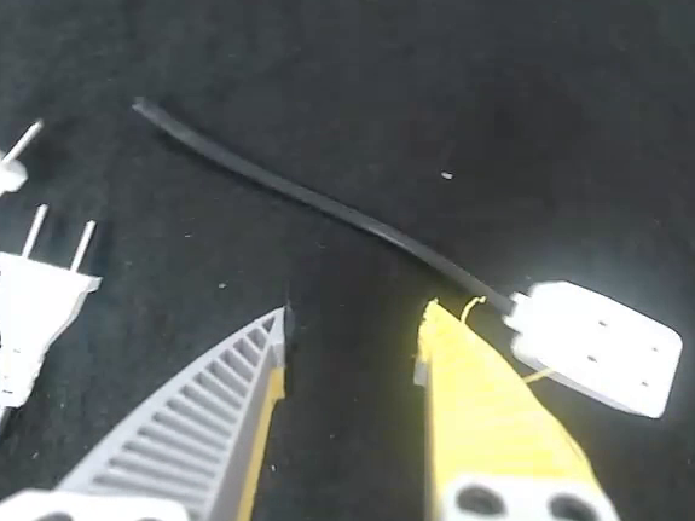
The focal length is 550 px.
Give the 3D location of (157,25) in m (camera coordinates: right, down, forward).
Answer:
(-0.060, -0.074, 0.173)

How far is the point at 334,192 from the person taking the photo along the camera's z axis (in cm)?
18.1

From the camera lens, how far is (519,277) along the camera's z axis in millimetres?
193

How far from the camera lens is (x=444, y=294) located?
0.612ft

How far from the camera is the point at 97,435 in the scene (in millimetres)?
158

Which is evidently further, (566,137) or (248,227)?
(566,137)

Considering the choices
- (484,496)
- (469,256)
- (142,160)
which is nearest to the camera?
(484,496)

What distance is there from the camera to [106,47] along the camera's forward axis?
0.169 metres

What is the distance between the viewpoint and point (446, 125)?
0.193 metres

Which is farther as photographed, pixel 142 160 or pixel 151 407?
pixel 142 160

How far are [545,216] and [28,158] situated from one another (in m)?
0.169

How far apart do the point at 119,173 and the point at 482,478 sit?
0.445 ft

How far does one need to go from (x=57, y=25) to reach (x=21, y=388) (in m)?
0.107

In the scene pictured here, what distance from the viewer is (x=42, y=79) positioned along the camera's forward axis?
0.536 feet

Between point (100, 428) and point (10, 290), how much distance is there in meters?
0.046

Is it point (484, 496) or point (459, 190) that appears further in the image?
point (459, 190)

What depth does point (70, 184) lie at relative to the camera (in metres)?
0.162

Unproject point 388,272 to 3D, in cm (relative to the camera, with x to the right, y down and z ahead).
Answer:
(1.4, 0.4, 18.3)

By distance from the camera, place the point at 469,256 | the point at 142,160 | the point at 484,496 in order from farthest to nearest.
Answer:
the point at 469,256 → the point at 142,160 → the point at 484,496

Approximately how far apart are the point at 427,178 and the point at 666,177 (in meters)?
0.098

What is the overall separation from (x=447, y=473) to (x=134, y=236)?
121mm

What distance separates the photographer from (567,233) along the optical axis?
19.9 centimetres

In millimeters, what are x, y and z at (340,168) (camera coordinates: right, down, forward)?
(-2, -31, 182)
